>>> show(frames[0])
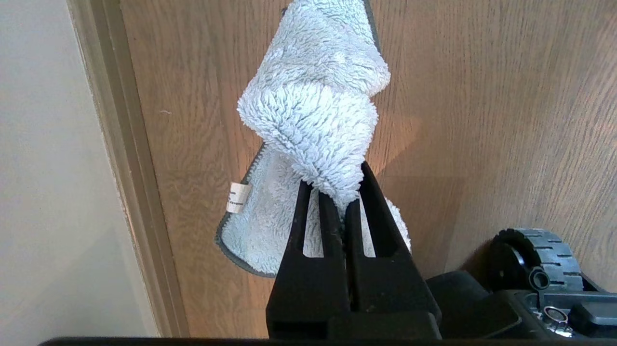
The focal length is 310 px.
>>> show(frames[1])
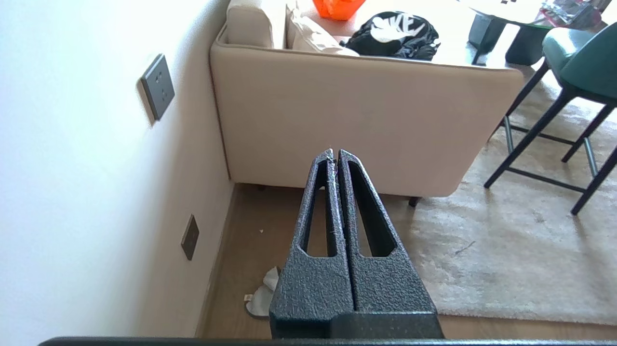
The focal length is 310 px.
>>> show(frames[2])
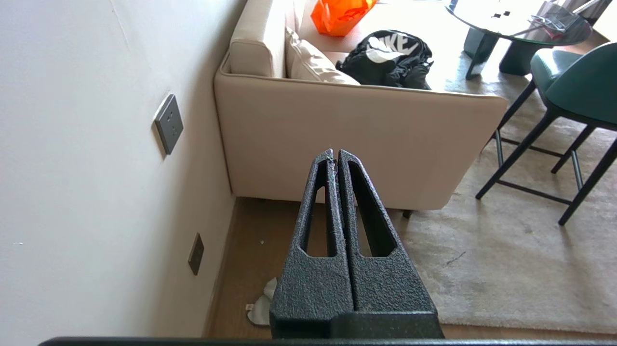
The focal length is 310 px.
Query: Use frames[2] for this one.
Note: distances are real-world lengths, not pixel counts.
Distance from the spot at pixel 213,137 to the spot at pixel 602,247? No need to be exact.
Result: roughly 169cm
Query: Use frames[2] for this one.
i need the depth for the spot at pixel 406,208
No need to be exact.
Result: roughly 125cm
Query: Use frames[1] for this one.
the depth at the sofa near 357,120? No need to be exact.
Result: roughly 94cm
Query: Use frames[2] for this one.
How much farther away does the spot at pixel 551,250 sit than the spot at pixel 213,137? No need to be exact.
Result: roughly 42cm
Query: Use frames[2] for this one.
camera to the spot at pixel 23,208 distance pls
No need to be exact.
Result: roughly 29cm
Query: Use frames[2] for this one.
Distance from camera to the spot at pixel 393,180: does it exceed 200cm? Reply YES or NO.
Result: NO
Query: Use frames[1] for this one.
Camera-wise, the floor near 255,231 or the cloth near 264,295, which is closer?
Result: the cloth
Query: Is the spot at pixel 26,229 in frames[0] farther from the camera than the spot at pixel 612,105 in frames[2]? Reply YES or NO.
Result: NO
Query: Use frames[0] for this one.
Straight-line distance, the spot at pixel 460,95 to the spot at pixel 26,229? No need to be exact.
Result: roughly 54cm
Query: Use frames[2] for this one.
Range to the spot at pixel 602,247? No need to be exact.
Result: roughly 137cm
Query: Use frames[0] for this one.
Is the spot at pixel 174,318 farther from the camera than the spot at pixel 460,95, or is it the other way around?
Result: the spot at pixel 174,318
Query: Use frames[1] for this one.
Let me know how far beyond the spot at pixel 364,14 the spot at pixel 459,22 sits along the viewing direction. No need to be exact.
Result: roughly 113cm
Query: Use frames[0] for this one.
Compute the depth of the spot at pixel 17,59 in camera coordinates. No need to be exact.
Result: roughly 28cm
